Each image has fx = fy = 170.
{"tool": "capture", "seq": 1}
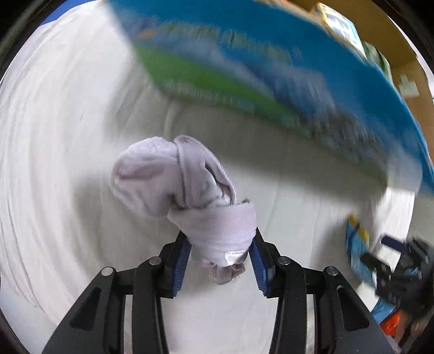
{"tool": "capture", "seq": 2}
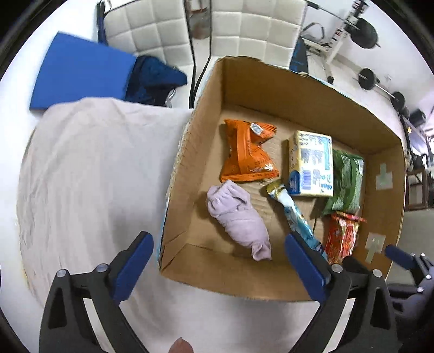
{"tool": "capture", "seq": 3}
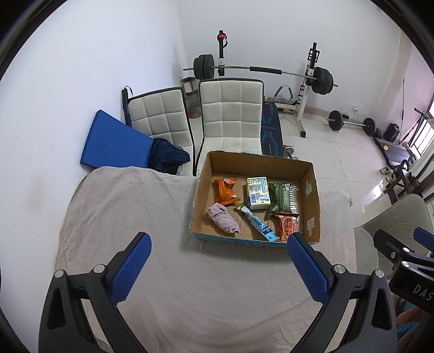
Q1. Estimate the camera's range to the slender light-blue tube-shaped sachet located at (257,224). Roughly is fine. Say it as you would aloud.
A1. Forty-two centimetres.

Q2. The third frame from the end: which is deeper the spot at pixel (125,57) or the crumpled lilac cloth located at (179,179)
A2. The spot at pixel (125,57).

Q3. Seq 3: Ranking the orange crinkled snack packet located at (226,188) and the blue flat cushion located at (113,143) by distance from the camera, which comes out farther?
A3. The blue flat cushion.

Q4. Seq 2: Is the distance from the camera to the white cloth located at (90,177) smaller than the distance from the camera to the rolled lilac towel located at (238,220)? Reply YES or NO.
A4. NO.

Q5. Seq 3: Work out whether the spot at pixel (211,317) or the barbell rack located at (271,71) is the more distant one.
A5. The barbell rack located at (271,71).

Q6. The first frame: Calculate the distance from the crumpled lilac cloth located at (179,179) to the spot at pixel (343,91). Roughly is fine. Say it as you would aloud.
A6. Twelve centimetres.

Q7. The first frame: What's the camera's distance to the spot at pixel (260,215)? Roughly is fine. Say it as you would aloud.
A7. Thirteen centimetres.

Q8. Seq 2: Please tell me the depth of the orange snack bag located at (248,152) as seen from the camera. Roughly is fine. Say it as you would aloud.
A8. Nineteen centimetres.

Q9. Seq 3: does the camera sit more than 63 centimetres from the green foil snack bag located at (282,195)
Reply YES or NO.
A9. NO.

